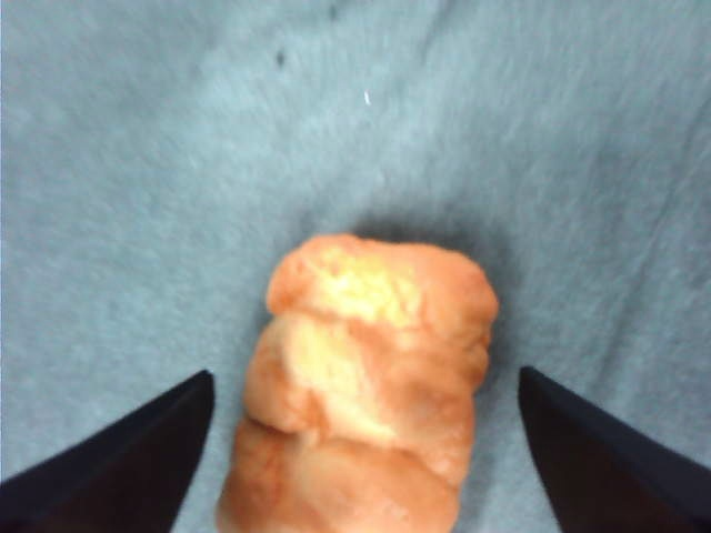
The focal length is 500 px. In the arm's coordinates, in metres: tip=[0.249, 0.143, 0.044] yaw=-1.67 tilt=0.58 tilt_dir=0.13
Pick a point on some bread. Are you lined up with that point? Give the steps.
Bread: at (361, 400)
Where the gripper would land: (368, 385)
Error right in the picture: about 0.001 m
Error up in the picture: about -0.002 m
Picture right, in the arm's axes = (cos(yaw), sin(yaw)) = (cos(-1.67), sin(-1.67)) = (-0.099, -0.995)
Picture up, in the arm's axes = (-sin(yaw), cos(yaw)) = (0.995, -0.099)
Move = error right * picture right + error up * picture up = 0.001 * (-0.099, -0.995) + (-0.002) * (0.995, -0.099) = (-0.002, -0.001) m
New position = tip + move = (0.249, 0.143) + (-0.002, -0.001) = (0.247, 0.142) m
Length of the move = sqrt((-0.002)^2 + (-0.001)^2) = 0.002 m
Lined up (within 0.02 m)? 0.002 < 0.02, so yes
